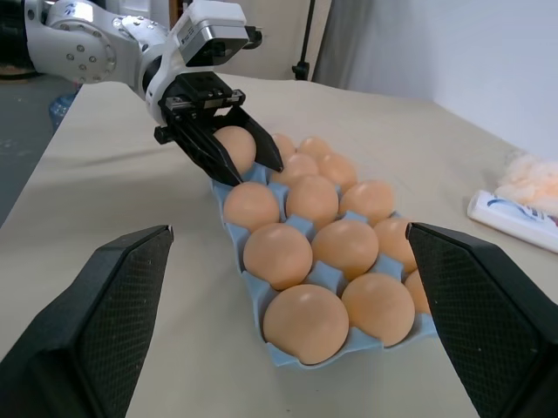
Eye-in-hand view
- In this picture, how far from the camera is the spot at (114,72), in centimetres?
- Maybe 29.9 cm.
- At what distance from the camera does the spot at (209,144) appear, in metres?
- 0.267 m from the camera.
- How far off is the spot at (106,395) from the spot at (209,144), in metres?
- approx 0.222 m
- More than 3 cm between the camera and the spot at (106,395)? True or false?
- true
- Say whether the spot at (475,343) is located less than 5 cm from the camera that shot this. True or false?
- false
